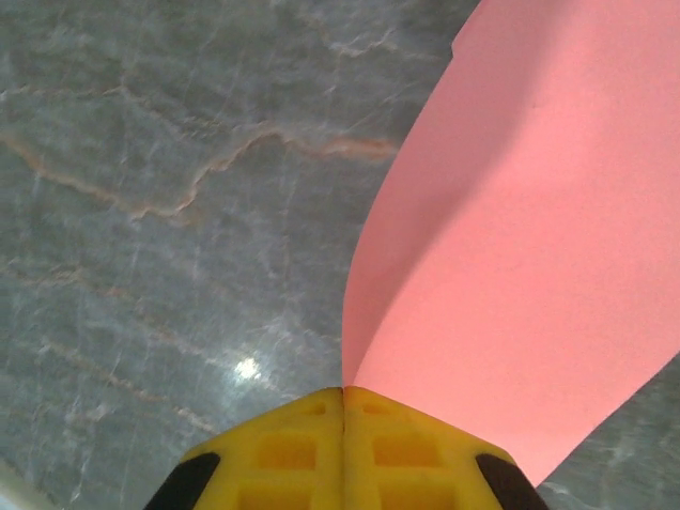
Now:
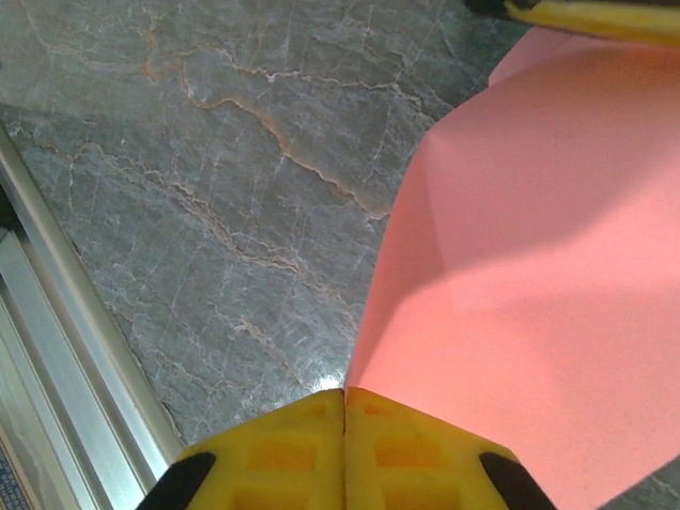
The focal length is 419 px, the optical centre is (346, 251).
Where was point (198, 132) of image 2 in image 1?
out of view
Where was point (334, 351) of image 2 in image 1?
[135, 344]
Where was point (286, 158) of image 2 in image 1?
[40, 177]
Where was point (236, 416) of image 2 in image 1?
[65, 432]
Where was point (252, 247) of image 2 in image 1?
[34, 270]
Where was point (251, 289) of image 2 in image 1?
[44, 310]
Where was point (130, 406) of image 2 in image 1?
out of view
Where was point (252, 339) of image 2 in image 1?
[58, 358]
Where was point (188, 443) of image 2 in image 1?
[25, 475]
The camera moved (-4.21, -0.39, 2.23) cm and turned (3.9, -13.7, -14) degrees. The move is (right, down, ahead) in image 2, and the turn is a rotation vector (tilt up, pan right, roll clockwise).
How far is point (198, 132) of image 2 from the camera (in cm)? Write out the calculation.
In image 1: out of view, so can't triangulate
Estimated depth ≈ 17.0 cm
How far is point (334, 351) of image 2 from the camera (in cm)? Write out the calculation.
In image 1: (135, 344)
Lens distortion: small
Without the rotation = (135, 344) rotated by (-3.9, 13.7, 14) degrees = (229, 326)
Parallax in x = 229 - 334 = -105 px
Pixels from centre = 229 - 346 = -117 px
Depth = (focal length * move right - pixels from centre * move ahead) / parallax = (419 * (-4.21) - (-117) * 2.23) / (-105) = (-1763.99 - (-260.91)) / (-105) = -1503.08 / (-105) = 14.3 cm
